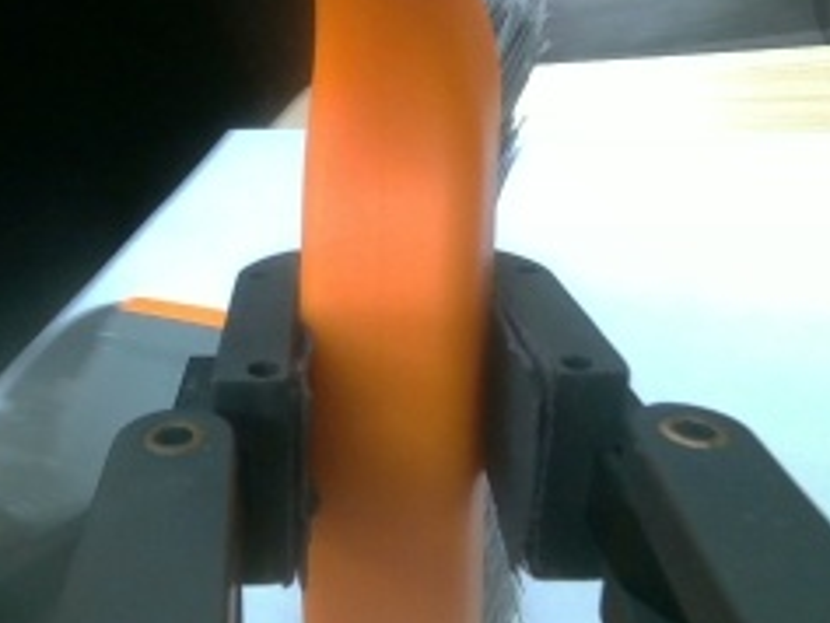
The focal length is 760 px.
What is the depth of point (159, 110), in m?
1.112
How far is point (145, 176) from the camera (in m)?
1.101
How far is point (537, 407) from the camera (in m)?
0.075
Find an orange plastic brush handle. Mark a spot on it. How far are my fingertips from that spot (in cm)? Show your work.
Where the fingertips would meet: at (377, 312), depth ≈ 11.2 cm
Orange plastic brush handle: at (404, 120), depth ≈ 8.3 cm
Ahead = object depth - fingertip depth = 8.3 - 11.2 = -2.9 cm
Right of the fingertips ≈ 0.1 cm
Down from the fingertips ≈ -2.3 cm
Total distance = sqrt(ahead^2 + right^2 + down^2) = sqrt((-2.9)^2 + 0.1^2 + (-2.3)^2) = 3.7 cm
